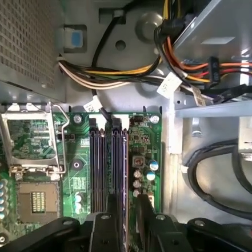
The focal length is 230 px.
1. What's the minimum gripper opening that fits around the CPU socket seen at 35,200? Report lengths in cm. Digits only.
3.8
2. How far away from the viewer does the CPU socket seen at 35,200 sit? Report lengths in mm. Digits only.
216
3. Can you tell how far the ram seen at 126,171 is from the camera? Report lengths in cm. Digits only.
20.0
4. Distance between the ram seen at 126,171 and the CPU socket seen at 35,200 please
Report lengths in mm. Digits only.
92
